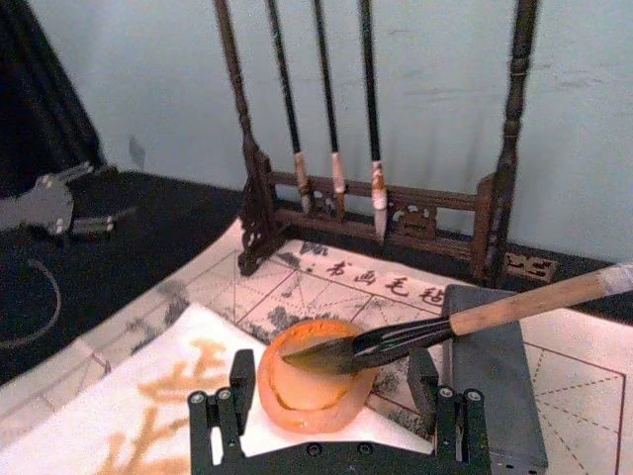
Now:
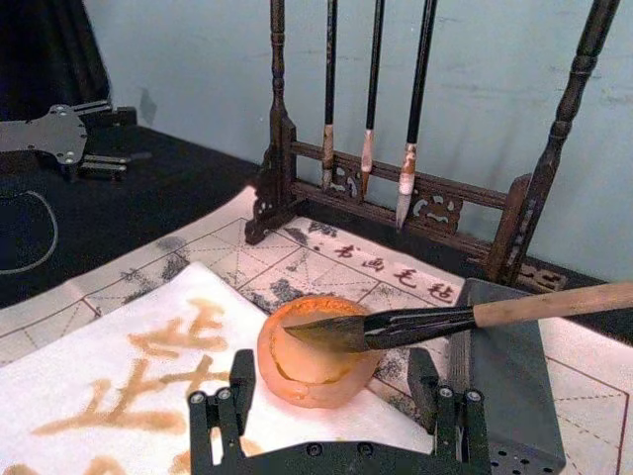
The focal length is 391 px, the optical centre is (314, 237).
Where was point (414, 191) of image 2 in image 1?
[389, 204]
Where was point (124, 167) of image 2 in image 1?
[111, 226]
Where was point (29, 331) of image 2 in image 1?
[45, 394]
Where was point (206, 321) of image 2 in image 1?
[209, 360]
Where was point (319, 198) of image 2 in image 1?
[303, 222]
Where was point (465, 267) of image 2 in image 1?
[456, 268]
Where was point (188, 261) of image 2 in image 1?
[188, 302]
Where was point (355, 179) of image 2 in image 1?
[332, 200]
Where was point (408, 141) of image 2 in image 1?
[373, 158]
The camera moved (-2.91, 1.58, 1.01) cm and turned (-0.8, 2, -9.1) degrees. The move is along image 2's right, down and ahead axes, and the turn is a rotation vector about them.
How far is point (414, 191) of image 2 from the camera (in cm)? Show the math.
In image 1: (389, 204)
Lens distortion: small
With the camera's turn undone = (389, 204) rotated by (0.8, -2, 9.1) degrees = (380, 210)
Shift in x = 380 − 414 = -34 px
Pixels from centre = 380 − 314 = 66 px
Depth = (focal length × move right − pixels from centre × move ahead) ÷ shift = (391 × (-2.91) − 66 × 1.01) ÷ (-34) = (-1137.81 − 66.66) ÷ (-34) = -1204.47 ÷ (-34) = 35.4 cm
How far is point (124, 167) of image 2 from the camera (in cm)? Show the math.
In image 1: (111, 226)
Lens distortion: small
With the camera's turn undone = (111, 226) rotated by (0.8, -2, 9.1) degrees = (98, 187)
Shift in x = 98 − 124 = -26 px
Pixels from centre = 98 − 314 = -216 px
Depth = (focal length × move right − pixels from centre × move ahead) ÷ shift = (391 × (-2.91) − (-216) × 1.01) ÷ (-26) = (-1137.81 − (-218.16)) ÷ (-26) = -919.65 ÷ (-26) = 35.4 cm
